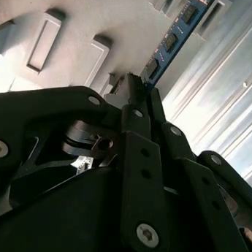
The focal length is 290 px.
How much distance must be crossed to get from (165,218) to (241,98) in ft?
0.833

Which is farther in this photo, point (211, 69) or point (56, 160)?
point (211, 69)

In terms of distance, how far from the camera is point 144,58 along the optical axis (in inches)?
10.70

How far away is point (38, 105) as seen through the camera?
9.7cm

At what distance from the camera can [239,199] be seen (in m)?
0.108

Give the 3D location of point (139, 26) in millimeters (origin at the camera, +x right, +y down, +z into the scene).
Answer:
(12, -89, 257)

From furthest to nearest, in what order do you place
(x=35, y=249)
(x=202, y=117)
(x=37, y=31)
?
(x=202, y=117)
(x=37, y=31)
(x=35, y=249)

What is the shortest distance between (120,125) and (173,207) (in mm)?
38

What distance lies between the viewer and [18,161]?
7.4 centimetres

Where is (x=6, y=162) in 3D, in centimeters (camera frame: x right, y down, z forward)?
(-3.0, 0.9, 7.2)

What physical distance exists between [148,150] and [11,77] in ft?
0.784

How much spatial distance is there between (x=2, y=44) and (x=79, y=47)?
7.1 centimetres

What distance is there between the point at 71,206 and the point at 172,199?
0.035 meters

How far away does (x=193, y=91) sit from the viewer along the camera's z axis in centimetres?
29.4

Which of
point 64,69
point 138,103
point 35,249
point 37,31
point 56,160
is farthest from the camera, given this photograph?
point 64,69

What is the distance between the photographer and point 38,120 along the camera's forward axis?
92 millimetres

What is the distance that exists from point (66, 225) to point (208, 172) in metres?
0.054

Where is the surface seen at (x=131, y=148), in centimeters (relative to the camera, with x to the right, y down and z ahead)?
(0.2, 0.7, 9.3)

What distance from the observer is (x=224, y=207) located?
8.8cm

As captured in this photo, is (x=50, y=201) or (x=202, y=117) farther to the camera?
(x=202, y=117)

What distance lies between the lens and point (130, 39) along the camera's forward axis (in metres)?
0.263

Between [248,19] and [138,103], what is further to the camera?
[248,19]

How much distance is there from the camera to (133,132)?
0.103m
